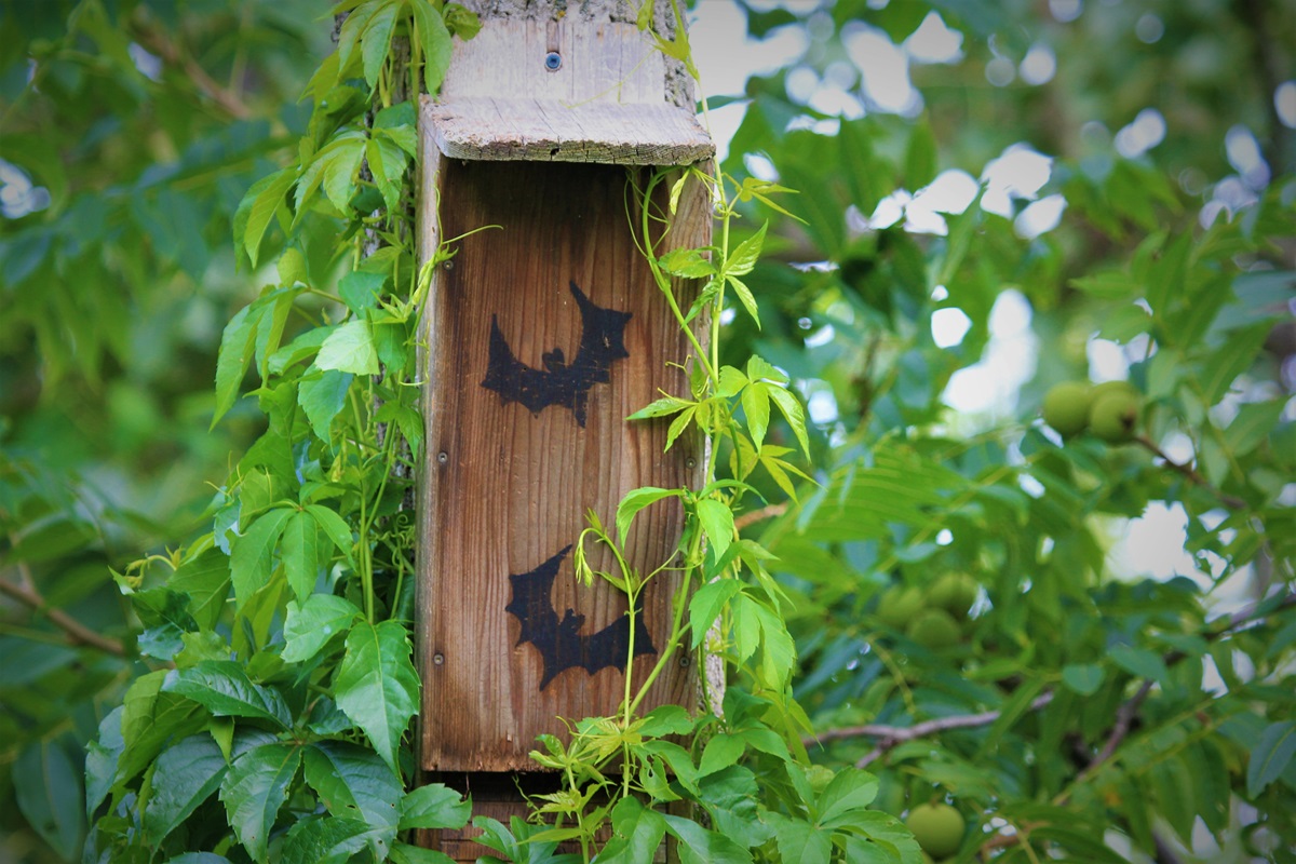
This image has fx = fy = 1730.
The green leaf at pixel (378, 684) appears at a camera distance of 1073 mm.
Given the weathered wooden plank at pixel (538, 448) and the thin branch at pixel (914, 729), the farther one from the lens is the thin branch.
The green leaf at pixel (378, 684) is roughly 52 mm across.
A gripper closing on the thin branch at pixel (914, 729) needs an opening of about 12 mm.
A ruler laid along the green leaf at pixel (378, 684) would read about 91 mm.
As the crow flies, the weathered wooden plank at pixel (538, 448) to the green leaf at pixel (378, 684) is 189 mm.
The longest side of the weathered wooden plank at pixel (538, 448) is approximately 398 mm.
The true width of the weathered wooden plank at pixel (538, 448) is 179 mm.
